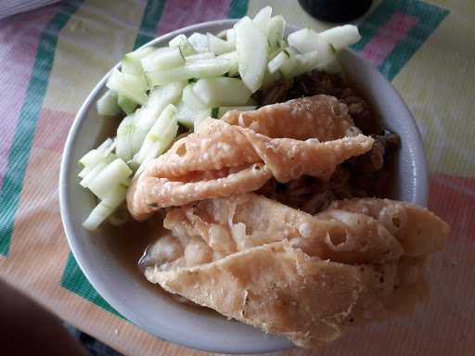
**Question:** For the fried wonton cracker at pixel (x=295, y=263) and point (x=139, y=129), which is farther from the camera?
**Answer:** Point (x=139, y=129)

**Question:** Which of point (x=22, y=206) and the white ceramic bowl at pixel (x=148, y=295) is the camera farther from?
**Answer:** Point (x=22, y=206)

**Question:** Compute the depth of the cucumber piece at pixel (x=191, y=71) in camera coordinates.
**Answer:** 0.351 m

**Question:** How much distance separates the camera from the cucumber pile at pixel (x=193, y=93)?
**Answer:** 0.348 m

